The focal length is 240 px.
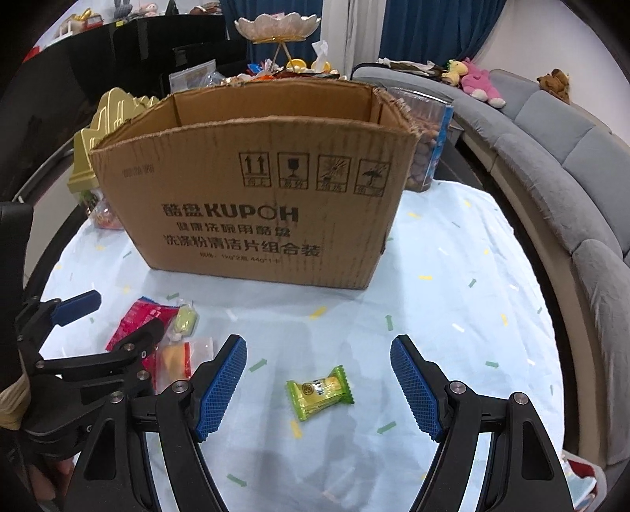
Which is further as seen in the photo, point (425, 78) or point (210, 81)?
point (425, 78)

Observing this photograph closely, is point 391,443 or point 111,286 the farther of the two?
point 111,286

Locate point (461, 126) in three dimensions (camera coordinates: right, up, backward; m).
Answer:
(0.964, 0.975, -1.212)

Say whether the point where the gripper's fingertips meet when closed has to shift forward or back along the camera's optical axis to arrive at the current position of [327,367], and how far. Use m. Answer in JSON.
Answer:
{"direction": "forward", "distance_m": 0.052}

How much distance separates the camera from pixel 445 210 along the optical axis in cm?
30.8

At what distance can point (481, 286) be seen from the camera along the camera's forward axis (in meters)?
0.23

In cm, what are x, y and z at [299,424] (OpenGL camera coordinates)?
(-1.4, -11.3, -15.3)

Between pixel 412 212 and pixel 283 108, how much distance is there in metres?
0.21

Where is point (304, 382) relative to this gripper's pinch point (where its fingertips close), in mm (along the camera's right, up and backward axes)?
(-12, -49, -44)

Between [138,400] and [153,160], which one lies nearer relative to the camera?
[138,400]

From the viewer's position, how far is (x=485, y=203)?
0.32 metres

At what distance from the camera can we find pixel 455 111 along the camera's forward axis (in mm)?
1216

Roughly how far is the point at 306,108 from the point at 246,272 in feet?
0.59

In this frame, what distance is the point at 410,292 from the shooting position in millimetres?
224

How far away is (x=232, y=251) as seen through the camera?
189 millimetres

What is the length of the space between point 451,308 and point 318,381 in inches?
5.85

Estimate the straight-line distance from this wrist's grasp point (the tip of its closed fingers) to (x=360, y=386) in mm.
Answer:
75

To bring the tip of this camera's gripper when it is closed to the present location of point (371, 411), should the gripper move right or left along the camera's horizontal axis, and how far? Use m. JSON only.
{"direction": "right", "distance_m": 0.039}

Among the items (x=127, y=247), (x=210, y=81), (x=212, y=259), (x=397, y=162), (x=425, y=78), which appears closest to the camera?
(x=397, y=162)

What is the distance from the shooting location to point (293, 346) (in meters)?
0.19

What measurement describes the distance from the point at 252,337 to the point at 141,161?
161 mm

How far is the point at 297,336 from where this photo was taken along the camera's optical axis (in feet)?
0.64

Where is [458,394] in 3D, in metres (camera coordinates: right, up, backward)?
(0.051, -0.045, -0.070)

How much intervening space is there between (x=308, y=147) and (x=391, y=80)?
182.1cm

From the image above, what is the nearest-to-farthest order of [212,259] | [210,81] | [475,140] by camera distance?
[212,259] < [210,81] < [475,140]

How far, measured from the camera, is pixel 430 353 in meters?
0.19

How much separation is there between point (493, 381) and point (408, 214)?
22.5 cm
